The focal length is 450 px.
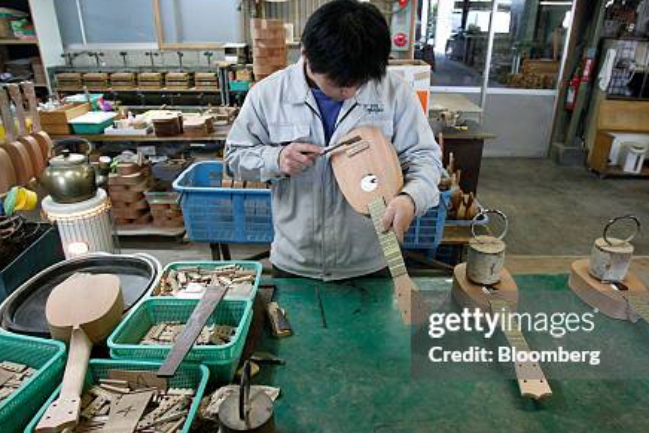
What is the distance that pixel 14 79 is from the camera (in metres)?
6.37

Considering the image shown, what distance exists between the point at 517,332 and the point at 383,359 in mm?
437

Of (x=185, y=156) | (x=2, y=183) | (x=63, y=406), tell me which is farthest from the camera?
(x=185, y=156)

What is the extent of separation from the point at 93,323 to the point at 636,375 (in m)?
1.59

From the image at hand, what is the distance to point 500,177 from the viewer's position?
6.32 m

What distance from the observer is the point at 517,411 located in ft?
3.93

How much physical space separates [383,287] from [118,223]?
3.29 meters

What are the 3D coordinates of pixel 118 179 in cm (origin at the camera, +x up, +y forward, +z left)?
(32, 403, 182)

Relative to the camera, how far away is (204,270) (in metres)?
1.64

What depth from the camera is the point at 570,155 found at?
681 cm

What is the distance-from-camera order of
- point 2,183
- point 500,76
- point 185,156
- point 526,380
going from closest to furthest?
point 526,380 < point 2,183 < point 185,156 < point 500,76

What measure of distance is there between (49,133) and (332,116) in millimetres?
3585

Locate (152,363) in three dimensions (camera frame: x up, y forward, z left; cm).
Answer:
(-38, 116, 44)

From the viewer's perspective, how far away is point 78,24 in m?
6.98

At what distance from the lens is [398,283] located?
4.37ft

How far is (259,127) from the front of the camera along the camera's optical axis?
173 centimetres

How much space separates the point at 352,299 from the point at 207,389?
2.14 feet

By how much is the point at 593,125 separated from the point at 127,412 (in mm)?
7228

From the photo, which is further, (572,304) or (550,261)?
(550,261)

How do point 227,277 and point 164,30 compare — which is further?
point 164,30

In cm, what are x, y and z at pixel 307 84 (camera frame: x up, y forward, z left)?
(48, 165, 6)

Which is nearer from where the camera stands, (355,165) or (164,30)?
(355,165)

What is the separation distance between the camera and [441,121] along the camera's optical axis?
4123 millimetres
